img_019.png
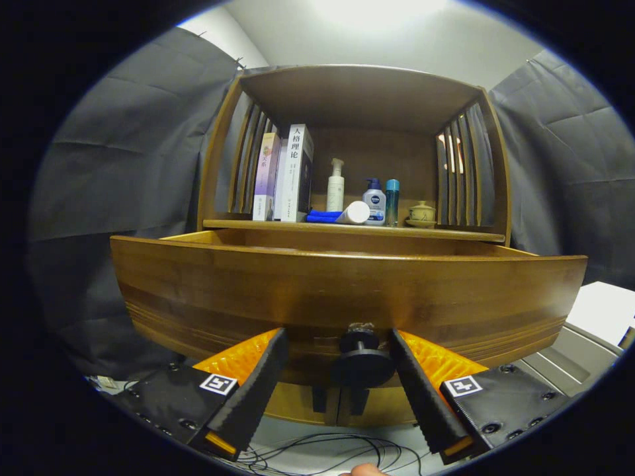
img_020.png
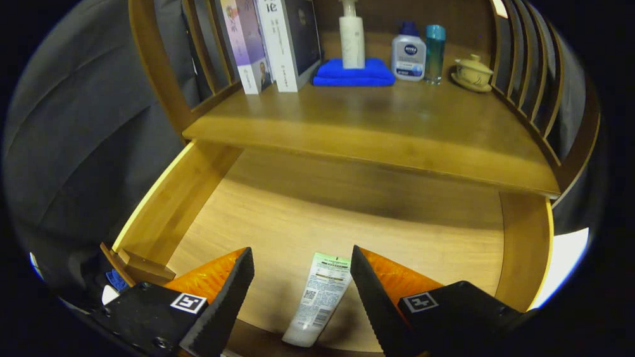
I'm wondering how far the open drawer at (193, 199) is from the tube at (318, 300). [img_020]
~24.8 centimetres
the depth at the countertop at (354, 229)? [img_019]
~31.9 centimetres
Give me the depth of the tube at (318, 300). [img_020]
~20.1 centimetres
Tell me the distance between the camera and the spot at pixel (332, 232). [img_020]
~26.2 centimetres
